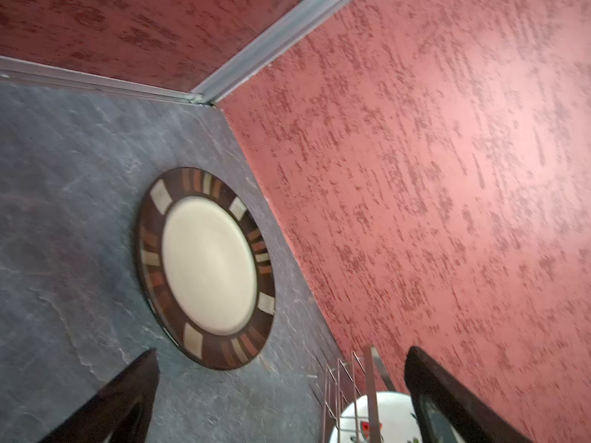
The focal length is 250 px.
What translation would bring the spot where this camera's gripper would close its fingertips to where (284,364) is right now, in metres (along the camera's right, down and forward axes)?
(-0.012, 0.154, 0.286)

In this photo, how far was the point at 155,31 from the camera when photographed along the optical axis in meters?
0.298

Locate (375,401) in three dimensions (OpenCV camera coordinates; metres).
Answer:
(0.107, 0.226, 0.343)

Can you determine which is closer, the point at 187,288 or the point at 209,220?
the point at 187,288

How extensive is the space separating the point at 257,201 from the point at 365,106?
265 millimetres

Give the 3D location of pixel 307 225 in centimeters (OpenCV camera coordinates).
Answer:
(2.5, 0.9, 57.2)

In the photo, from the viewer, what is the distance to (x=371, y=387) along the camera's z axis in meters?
0.362

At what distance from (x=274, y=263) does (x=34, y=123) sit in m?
0.362

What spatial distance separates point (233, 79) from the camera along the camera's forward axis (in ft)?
1.599

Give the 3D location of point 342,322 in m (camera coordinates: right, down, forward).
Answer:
(0.115, 0.235, 0.628)

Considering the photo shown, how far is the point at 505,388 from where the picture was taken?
0.585 m

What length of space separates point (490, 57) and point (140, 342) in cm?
59.7

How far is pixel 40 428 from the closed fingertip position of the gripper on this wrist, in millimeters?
159

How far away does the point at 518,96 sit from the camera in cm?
42.3

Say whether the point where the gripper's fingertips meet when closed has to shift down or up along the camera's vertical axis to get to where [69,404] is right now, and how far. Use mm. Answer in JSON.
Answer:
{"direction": "down", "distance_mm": 58}

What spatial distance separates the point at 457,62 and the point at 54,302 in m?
0.588

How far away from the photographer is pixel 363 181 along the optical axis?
514mm

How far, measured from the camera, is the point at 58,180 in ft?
0.613

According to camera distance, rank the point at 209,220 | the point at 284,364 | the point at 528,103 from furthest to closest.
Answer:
the point at 528,103
the point at 284,364
the point at 209,220

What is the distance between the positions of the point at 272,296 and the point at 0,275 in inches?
11.02

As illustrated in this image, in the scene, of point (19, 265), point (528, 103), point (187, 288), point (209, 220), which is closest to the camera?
point (19, 265)

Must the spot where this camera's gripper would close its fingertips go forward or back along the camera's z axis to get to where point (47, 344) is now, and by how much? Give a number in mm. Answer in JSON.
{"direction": "forward", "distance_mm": 55}

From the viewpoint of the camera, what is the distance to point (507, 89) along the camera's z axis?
0.423 meters

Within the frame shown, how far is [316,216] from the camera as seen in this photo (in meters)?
0.559

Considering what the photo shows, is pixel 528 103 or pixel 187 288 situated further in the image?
pixel 528 103

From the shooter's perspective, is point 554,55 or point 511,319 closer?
point 554,55

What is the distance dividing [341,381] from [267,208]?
385 millimetres
